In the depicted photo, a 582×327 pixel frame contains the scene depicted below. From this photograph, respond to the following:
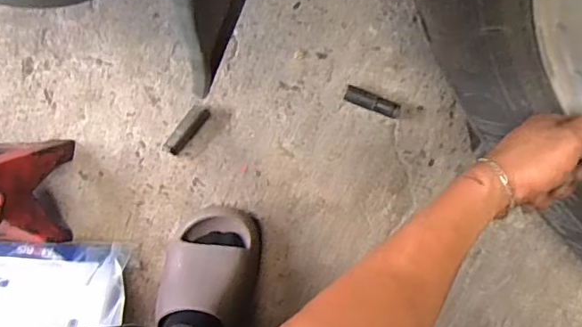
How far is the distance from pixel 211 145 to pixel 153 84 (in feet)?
0.414

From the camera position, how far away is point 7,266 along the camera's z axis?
2.076ft

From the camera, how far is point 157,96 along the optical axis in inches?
28.84

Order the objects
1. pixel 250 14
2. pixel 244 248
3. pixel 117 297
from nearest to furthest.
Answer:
pixel 117 297 → pixel 244 248 → pixel 250 14

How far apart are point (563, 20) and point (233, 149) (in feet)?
1.402

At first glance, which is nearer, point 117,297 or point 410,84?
point 117,297

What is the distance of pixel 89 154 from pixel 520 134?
562 millimetres

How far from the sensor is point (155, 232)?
2.335 ft

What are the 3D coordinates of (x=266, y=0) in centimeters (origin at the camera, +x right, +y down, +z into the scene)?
(-3.6, -23.4, 74.0)

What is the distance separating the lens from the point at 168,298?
2.120ft

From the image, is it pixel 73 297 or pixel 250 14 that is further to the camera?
pixel 250 14

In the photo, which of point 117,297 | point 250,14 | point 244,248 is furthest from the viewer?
point 250,14

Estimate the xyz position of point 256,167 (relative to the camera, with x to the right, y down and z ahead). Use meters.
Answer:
(-0.051, 0.005, 0.724)

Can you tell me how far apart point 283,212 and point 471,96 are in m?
0.289

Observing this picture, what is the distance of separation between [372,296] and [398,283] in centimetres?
2.3

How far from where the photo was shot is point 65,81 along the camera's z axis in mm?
746

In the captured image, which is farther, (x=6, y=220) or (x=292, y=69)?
(x=292, y=69)

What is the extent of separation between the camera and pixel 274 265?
0.706 m

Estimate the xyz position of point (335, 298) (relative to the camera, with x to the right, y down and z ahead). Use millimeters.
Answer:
(30, 95, 362)

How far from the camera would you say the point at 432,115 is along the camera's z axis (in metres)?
0.721

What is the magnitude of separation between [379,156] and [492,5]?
11.50 inches

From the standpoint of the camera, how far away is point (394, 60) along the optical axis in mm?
733

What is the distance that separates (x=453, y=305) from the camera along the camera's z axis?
0.694 m
